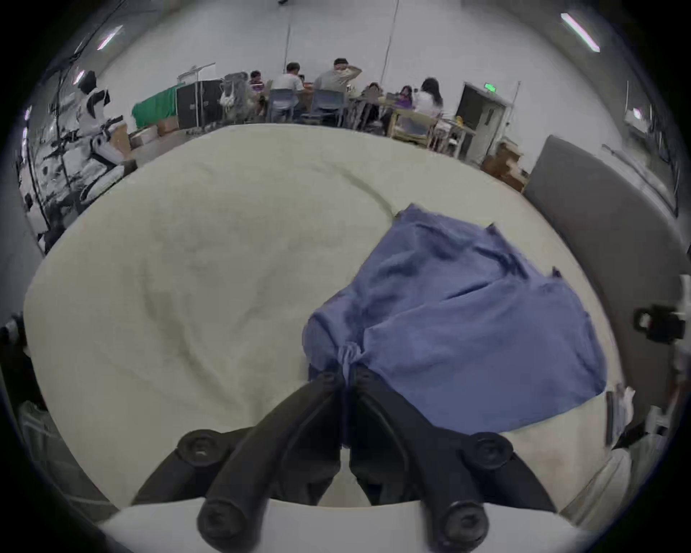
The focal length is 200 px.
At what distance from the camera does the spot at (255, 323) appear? 7.4in
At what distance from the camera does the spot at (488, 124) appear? 156.5in
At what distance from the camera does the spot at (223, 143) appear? 24.0in
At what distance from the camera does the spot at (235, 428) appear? 4.9in
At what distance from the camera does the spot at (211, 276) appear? 8.4in
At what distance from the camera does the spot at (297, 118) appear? 104.1in
